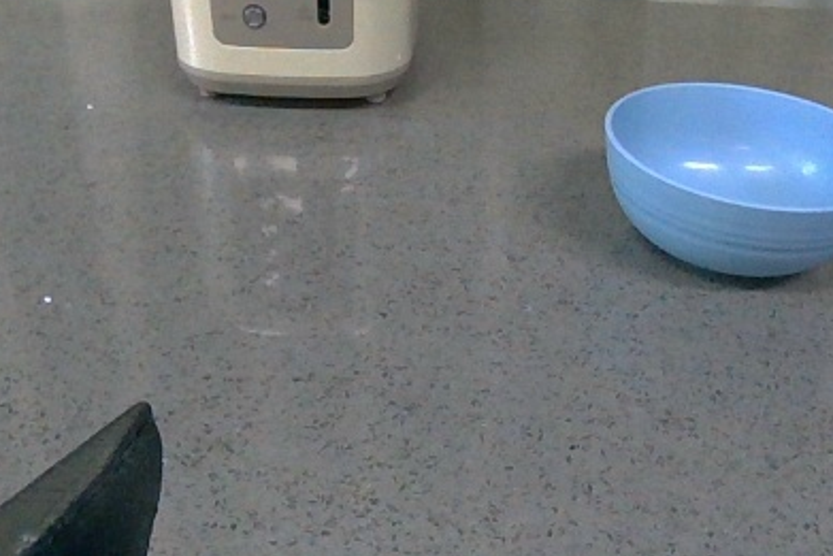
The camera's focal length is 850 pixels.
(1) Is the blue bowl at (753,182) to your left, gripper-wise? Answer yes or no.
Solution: No
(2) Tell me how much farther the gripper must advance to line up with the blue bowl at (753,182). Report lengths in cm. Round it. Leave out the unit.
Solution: 33
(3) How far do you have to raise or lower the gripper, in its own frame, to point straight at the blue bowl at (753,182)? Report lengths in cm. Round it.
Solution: 12 down
